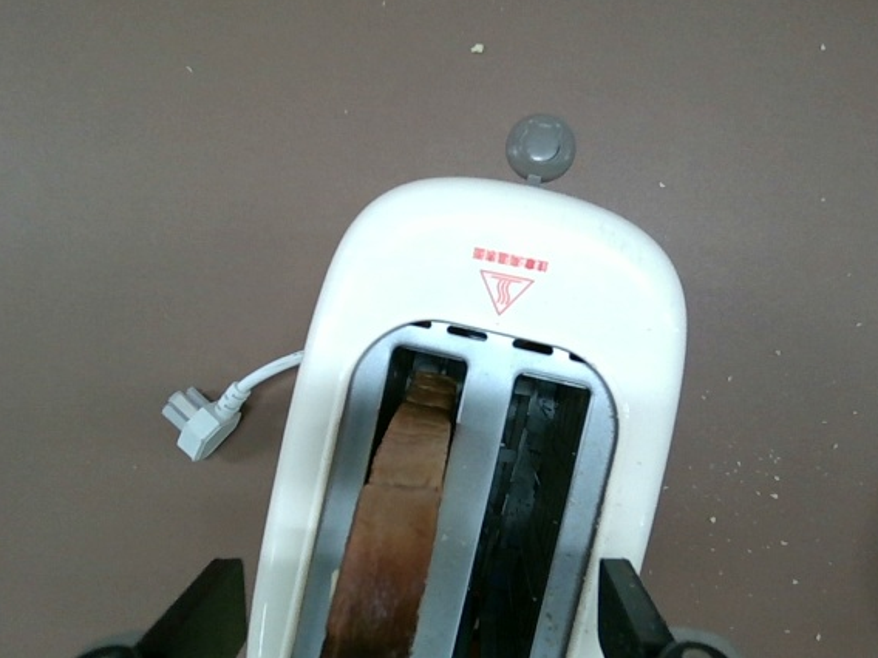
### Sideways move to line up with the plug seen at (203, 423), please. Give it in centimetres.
Left: 13.5 centimeters

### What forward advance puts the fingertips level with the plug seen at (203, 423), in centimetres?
Around 17.3 centimeters

